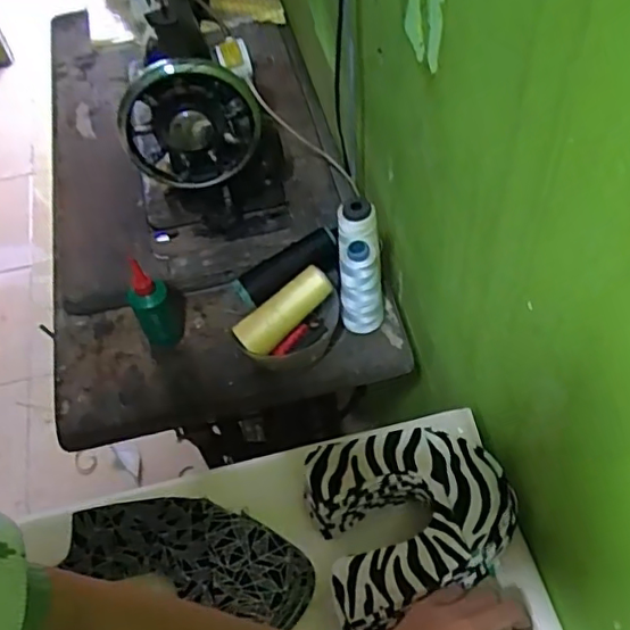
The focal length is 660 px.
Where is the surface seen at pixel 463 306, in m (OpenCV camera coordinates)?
(0.148, -0.006, 0.658)

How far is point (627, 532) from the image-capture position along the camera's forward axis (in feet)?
1.240

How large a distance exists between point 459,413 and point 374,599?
224 mm

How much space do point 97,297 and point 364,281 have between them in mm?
319

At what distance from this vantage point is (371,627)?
49.8cm

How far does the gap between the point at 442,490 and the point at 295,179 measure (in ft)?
1.597

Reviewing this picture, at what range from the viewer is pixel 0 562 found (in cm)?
30.3

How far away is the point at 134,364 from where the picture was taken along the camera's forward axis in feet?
2.413

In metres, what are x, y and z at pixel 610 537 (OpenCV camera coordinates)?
(0.188, 0.142, 0.397)

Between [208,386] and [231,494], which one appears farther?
[208,386]

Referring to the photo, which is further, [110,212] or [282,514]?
[110,212]

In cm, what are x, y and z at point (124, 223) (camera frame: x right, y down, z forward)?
(-23.7, -11.0, 85.2)

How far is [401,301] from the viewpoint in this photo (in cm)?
93.4

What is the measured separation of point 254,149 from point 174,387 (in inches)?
10.63

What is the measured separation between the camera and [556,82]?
0.369m

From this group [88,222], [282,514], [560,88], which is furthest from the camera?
[88,222]

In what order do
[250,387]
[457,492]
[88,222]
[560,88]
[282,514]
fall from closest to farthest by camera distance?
[560,88] → [457,492] → [282,514] → [250,387] → [88,222]

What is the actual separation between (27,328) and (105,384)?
3.839 ft

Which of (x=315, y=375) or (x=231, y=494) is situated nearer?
(x=231, y=494)

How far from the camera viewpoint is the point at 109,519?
58.0cm

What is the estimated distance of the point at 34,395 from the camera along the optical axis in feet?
5.314

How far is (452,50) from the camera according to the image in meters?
0.557

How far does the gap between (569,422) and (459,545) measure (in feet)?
0.479
